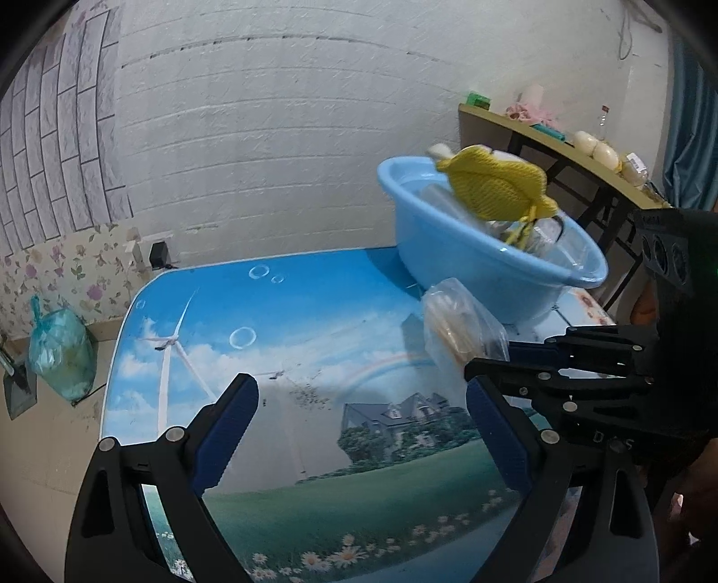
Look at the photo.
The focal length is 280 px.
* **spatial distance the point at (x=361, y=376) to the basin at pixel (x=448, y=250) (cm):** 11
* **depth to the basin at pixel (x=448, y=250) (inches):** 8
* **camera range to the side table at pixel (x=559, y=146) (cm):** 38
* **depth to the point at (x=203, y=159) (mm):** 504
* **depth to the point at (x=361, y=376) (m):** 0.19
